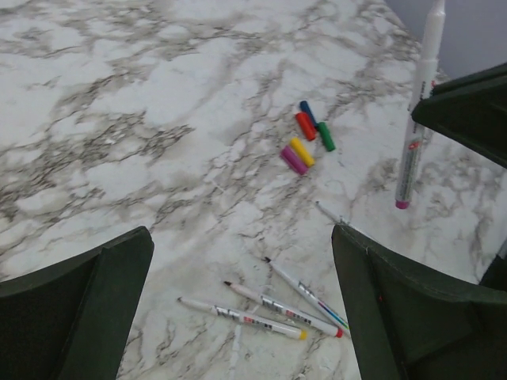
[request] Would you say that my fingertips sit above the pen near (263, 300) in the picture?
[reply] yes
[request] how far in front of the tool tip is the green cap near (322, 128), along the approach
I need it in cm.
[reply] 25.7
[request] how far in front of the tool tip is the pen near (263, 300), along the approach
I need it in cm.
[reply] 3.3
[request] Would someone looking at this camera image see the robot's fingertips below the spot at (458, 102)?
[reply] yes
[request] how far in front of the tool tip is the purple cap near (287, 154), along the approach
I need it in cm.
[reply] 20.2
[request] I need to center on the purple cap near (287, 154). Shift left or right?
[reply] right
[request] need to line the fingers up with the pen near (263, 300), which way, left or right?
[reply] right
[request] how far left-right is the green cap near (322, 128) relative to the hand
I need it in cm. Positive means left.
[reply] -10.0
